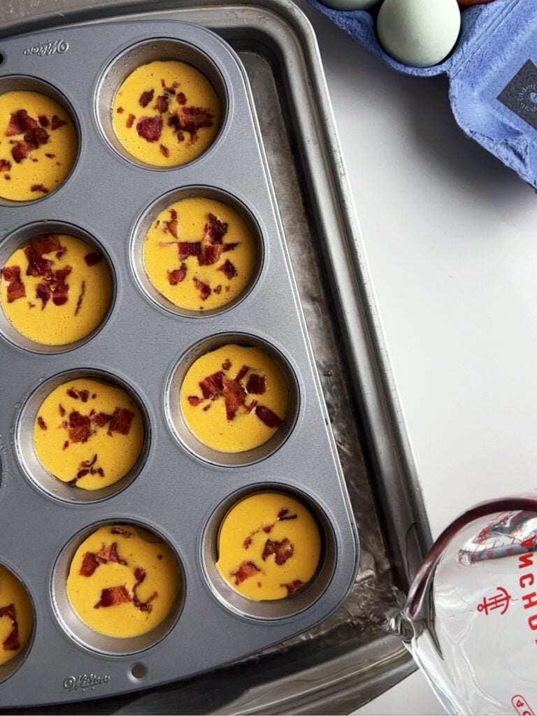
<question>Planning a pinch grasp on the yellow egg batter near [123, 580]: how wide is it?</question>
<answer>5.9 centimeters</answer>
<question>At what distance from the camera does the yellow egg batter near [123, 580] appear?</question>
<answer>58.0 centimeters</answer>
